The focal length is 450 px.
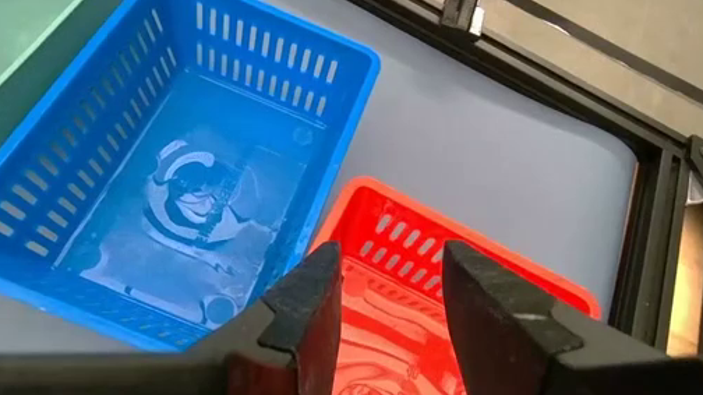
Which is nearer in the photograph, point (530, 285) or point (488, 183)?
point (530, 285)

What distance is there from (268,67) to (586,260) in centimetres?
20.6

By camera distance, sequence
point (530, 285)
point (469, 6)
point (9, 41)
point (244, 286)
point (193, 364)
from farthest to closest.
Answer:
1. point (469, 6)
2. point (9, 41)
3. point (244, 286)
4. point (530, 285)
5. point (193, 364)

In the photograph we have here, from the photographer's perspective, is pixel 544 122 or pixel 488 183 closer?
pixel 488 183

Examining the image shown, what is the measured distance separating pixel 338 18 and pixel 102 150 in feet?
0.532

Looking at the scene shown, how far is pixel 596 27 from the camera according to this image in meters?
1.661

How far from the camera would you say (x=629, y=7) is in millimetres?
1739

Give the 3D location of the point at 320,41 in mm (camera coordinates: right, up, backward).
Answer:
(-15, 73, -209)

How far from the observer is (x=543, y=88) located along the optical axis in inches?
11.35

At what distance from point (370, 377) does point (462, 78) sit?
0.616 feet

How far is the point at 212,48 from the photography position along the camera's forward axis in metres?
0.230

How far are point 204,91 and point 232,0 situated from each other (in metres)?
0.056

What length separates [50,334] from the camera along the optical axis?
19.0 centimetres

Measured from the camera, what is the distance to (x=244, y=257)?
0.710 ft

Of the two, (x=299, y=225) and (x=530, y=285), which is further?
(x=299, y=225)

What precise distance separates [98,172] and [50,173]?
0.028m

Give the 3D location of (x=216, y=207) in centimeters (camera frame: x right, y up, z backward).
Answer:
(-6.6, -0.5, -22.3)

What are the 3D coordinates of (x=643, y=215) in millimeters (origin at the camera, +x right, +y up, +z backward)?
(174, -11, -268)

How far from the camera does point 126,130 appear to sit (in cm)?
21.6

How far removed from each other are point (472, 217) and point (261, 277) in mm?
120

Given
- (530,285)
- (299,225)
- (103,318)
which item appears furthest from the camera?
(299,225)

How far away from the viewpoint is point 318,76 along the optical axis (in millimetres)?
226

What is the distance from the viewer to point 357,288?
22.1 cm
